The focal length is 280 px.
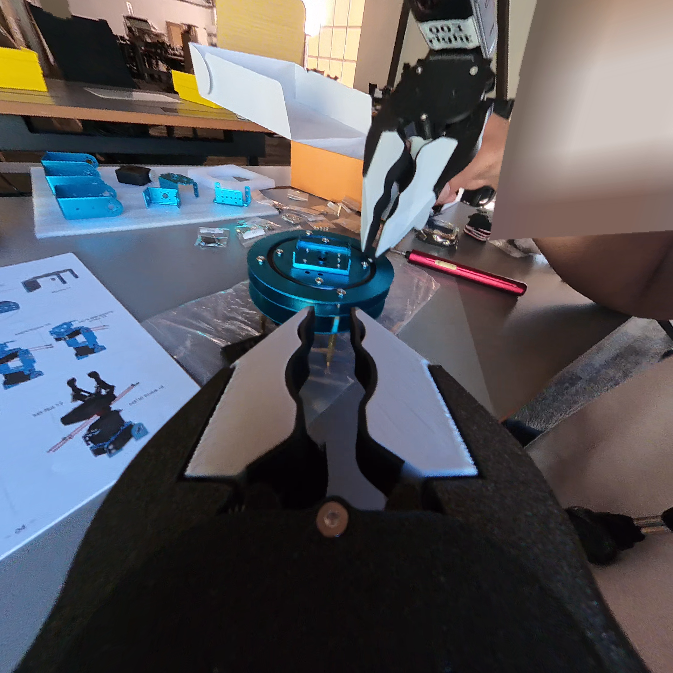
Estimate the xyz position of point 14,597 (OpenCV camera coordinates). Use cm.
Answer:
(-14.0, 11.4, 12.3)

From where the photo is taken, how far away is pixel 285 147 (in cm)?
420.8

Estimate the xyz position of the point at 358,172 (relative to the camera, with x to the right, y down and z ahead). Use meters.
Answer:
(0.040, -0.301, 0.517)

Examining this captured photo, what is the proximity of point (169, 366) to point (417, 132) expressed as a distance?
0.919 ft

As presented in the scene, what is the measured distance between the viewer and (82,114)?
0.899m

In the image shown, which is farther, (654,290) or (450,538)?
(654,290)

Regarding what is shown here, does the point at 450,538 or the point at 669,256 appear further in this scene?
the point at 669,256

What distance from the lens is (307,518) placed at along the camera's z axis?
0.169 feet

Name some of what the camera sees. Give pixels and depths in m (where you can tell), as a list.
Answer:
- red pen-shaped driver (466,271): 0.396 m
- open box (320,164): 0.552 m
- clear plastic bag (204,327)
- square blue bracket (322,255): 0.237 m
- instruction sheet (72,364): 0.213 m

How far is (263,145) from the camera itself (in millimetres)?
1253

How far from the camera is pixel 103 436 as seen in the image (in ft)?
0.586

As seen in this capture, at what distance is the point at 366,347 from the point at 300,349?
0.079 ft

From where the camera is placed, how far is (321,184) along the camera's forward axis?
1.876 feet

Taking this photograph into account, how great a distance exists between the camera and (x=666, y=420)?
0.671 feet

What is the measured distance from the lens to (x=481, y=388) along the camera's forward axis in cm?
25.5

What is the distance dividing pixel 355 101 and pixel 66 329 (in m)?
0.864

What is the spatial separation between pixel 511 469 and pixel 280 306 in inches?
6.60

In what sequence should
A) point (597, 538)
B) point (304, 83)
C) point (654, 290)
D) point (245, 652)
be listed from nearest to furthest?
1. point (245, 652)
2. point (597, 538)
3. point (654, 290)
4. point (304, 83)
